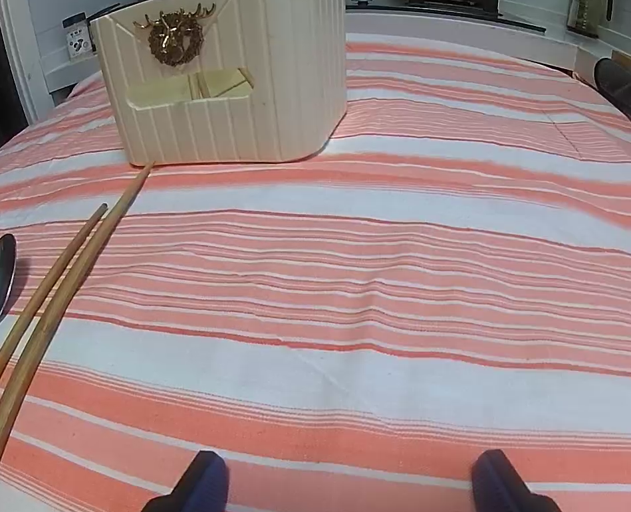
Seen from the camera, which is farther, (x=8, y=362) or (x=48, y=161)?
(x=48, y=161)

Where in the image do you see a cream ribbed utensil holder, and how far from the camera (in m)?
(229, 79), 0.230 m

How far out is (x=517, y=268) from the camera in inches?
6.67

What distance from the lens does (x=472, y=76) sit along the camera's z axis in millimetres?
432

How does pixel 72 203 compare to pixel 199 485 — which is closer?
pixel 199 485

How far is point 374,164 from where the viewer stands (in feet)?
0.816

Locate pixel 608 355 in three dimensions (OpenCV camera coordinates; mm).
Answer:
(115, 34, 127)

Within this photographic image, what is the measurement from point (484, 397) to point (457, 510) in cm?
4.1

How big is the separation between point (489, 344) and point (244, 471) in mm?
98

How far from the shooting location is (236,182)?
0.804 ft

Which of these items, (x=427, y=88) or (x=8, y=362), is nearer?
(x=8, y=362)

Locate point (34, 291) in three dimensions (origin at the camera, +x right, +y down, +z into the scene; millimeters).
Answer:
(-159, 11, 192)

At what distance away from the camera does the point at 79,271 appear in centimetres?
19.6

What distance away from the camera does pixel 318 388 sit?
13.1cm

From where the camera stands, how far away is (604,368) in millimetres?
123

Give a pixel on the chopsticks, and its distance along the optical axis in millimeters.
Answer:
(47,333), 161 millimeters

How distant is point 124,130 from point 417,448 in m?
0.282

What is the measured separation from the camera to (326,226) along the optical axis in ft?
0.662

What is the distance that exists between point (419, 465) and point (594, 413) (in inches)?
2.68
